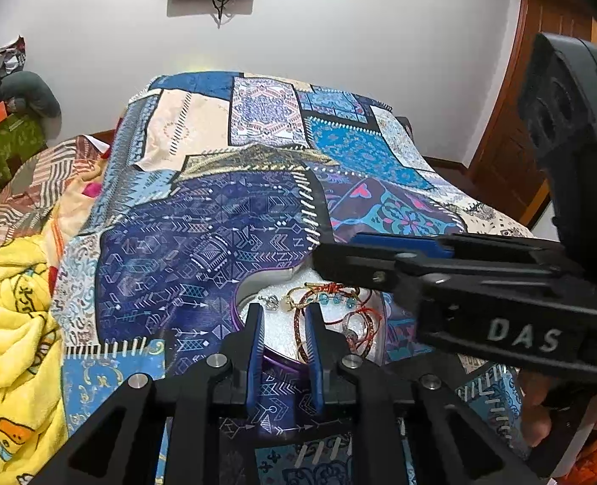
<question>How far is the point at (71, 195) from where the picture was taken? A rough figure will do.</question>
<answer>33 centimeters</answer>
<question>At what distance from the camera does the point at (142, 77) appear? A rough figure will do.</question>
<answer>96 centimeters</answer>
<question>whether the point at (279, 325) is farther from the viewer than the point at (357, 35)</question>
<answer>no</answer>
